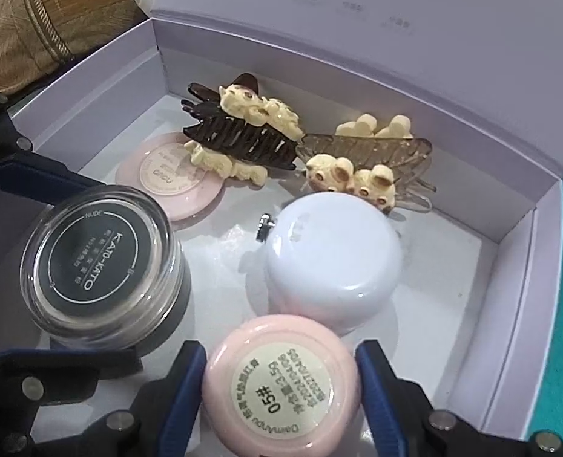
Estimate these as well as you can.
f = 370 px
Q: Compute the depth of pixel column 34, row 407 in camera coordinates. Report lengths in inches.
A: 3.0 in
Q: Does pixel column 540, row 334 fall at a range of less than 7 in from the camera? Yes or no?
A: yes
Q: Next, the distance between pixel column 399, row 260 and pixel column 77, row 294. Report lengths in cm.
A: 11.1 cm
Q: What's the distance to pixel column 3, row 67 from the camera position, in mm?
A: 213 mm
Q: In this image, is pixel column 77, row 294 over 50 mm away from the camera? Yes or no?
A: yes
